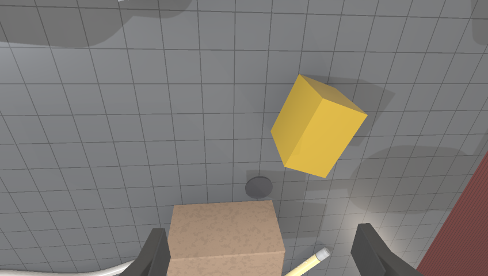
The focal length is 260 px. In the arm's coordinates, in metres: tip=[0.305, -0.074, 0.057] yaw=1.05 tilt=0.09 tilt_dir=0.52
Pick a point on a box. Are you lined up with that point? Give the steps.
Box: at (225, 240)
Spot straight below the gripper: (248, 171)
Error right in the picture ≈ -0.019 m
Error up in the picture ≈ -0.028 m
Picture right, in the arm's axes = (cos(yaw), sin(yaw)) = (cos(1.05), sin(1.05)) = (0.498, 0.867)
Picture up, in the arm's axes = (-sin(yaw), cos(yaw)) = (-0.867, 0.498)
Move = error right × picture right + error up × picture up = -0.019 × (0.498, 0.867) + (-0.028) × (-0.867, 0.498) = (0.015, -0.030) m
Target = tip + move = (0.305, -0.074) + (0.015, -0.030) = (0.320, -0.104) m
Length of the move = √(0.015² + (-0.030)²) = 0.034 m
Lined up (within 0.02 m)? 0.034 ≥ 0.02, so no
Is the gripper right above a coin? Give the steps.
Coin: at (258, 187)
Spot straight below the gripper: (248, 171)
Error right in the picture ≈ 0.007 m
Error up in the picture ≈ -0.014 m
Picture right, in the arm's axes = (cos(yaw), sin(yaw)) = (cos(1.05), sin(1.05)) = (0.498, 0.867)
Picture up, in the arm's axes = (-sin(yaw), cos(yaw)) = (-0.867, 0.498)
Move = error right × picture right + error up × picture up = 0.007 × (0.498, 0.867) + (-0.014) × (-0.867, 0.498) = (0.016, -0.001) m
Target = tip + move = (0.305, -0.074) + (0.016, -0.001) = (0.321, -0.075) m
Length of the move = √(0.016² + (-0.001)²) = 0.016 m
Lined up (within 0.02 m)? 0.016 < 0.02, so yes
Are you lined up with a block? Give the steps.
Block: at (315, 126)
Spot straight below the gripper: (248, 171)
Error right in the picture ≈ 0.027 m
Error up in the picture ≈ 0.053 m
Picture right, in the arm's axes = (cos(yaw), sin(yaw)) = (cos(1.05), sin(1.05)) = (0.498, 0.867)
Picture up, in the arm's axes = (-sin(yaw), cos(yaw)) = (-0.867, 0.498)
Move = error right × picture right + error up × picture up = 0.027 × (0.498, 0.867) + 0.053 × (-0.867, 0.498) = (-0.033, 0.050) m
Target = tip + move = (0.305, -0.074) + (-0.033, 0.050) = (0.272, -0.024) m
Length of the move = √((-0.033)² + 0.050²) = 0.060 m
Lined up (within 0.02 m)? 0.060 ≥ 0.02, so no
